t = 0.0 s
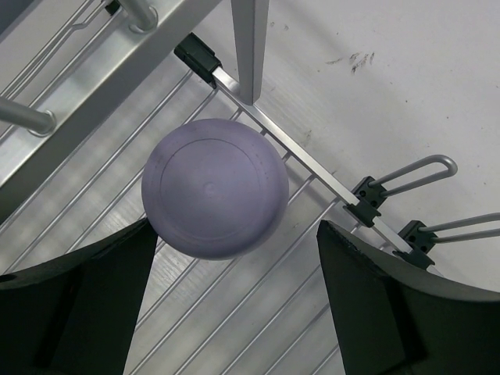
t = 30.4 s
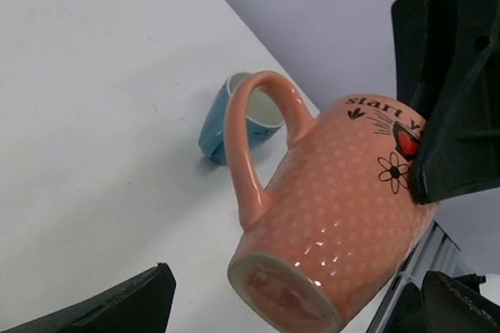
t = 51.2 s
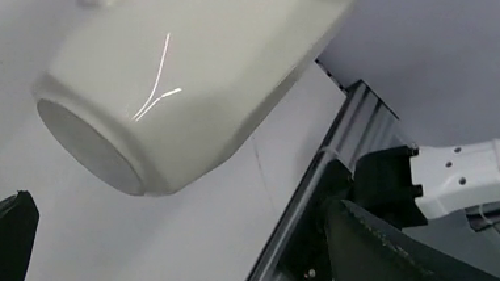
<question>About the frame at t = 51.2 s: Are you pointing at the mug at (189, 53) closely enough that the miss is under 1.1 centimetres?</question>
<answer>No.</answer>
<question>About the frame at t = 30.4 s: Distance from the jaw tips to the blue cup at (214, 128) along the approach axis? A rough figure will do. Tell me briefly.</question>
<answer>Approx. 33 centimetres.</answer>
